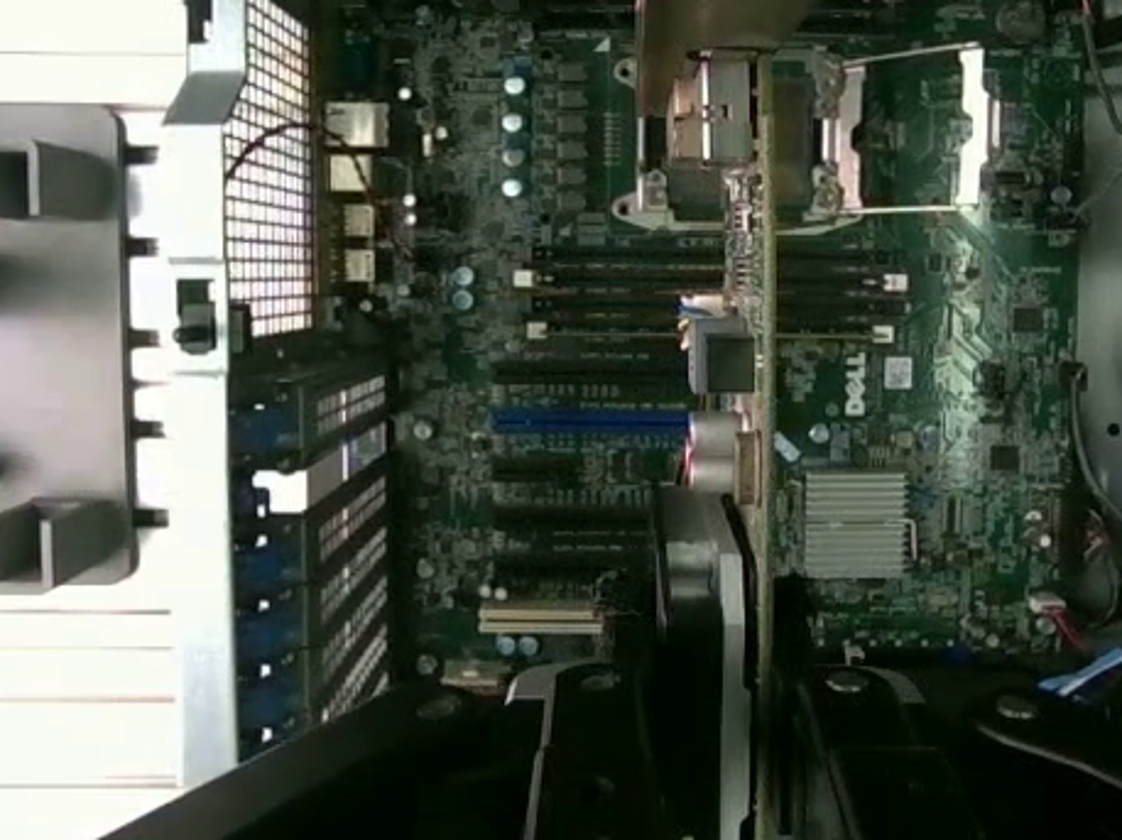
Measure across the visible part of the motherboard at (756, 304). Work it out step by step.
Physical size ≈ 29.5 cm
Edges: (363, 304), (1074, 304)
Apparent size = 1074 − 363 = 711 px
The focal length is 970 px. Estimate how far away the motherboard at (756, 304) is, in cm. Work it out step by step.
Distance from the camera = focal length × physical size / apparent size = 970 × 29.5 / 711 = 40.2 cm
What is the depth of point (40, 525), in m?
0.403
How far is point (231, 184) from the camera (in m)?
0.289
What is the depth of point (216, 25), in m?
0.261
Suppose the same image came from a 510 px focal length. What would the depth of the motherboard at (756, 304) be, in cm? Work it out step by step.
Distance from the camera = focal length × physical size / apparent size = 510 × 29.5 / 711 = 21.2 cm
